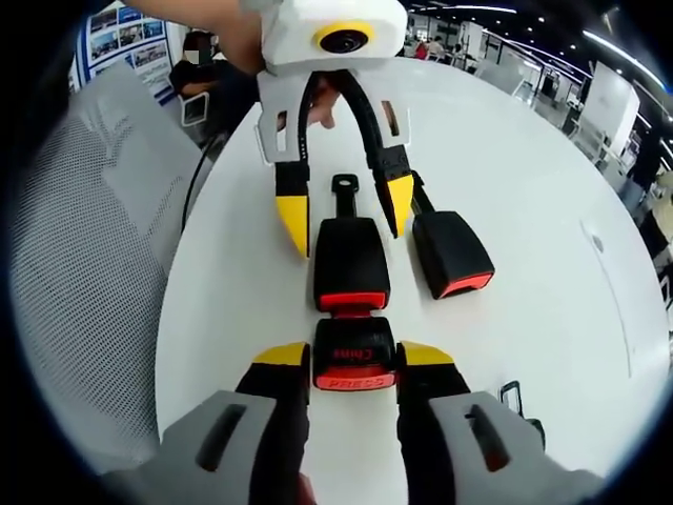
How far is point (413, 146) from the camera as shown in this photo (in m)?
0.30

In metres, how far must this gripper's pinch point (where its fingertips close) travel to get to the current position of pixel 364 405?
0.04

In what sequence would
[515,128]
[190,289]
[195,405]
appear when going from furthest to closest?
1. [515,128]
2. [190,289]
3. [195,405]

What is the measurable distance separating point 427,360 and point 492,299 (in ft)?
0.42

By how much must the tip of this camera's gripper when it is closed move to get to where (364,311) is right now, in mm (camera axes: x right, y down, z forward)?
(11, -21, 24)

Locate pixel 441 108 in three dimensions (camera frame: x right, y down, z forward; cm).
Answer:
(23.4, -34.2, 41.5)

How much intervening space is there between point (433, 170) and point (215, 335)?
30.8 cm

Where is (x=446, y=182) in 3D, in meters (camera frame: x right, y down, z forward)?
(0.133, -0.090, 0.256)

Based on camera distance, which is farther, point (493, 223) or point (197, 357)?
point (493, 223)

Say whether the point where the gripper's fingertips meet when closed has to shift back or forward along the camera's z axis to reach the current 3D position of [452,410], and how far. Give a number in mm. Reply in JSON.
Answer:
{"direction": "back", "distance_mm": 73}

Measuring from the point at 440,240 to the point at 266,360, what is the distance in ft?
0.48

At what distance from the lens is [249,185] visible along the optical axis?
253mm

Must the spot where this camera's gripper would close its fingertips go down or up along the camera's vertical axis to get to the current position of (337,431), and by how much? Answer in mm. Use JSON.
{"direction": "down", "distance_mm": 59}

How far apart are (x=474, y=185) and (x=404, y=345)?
25.2 centimetres

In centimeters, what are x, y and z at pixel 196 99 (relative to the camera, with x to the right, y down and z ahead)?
(-108.4, -112.9, 108.1)

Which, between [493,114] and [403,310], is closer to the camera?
[403,310]

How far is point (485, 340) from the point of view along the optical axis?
14.7 cm

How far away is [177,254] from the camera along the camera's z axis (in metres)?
0.20

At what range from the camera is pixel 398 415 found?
0.12 meters

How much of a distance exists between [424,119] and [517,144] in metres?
0.26

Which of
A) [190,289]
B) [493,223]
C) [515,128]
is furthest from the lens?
[515,128]

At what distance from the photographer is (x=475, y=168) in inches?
11.00

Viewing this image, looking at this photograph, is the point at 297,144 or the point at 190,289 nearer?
the point at 297,144

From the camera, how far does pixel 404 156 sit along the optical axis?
14.1 cm

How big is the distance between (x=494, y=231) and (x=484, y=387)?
169 millimetres

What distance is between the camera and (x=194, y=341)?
14.5 cm

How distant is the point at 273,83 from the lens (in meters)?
0.10
